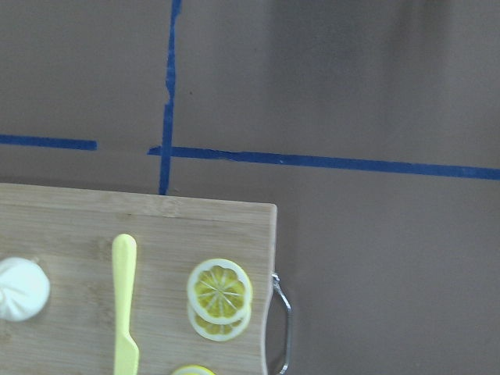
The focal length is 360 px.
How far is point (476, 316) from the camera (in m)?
0.324
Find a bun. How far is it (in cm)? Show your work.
Location: (22, 289)
Opposite edges: (25, 258), (25, 319)
Size in pixels = 319 − 258 = 61 px
Real size ≈ 5.7 cm
Depth = focal length × real size ÷ size in pixels = 360 × 5.7 ÷ 61 = 33.6 cm
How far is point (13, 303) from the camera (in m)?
0.325
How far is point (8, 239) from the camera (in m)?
0.358
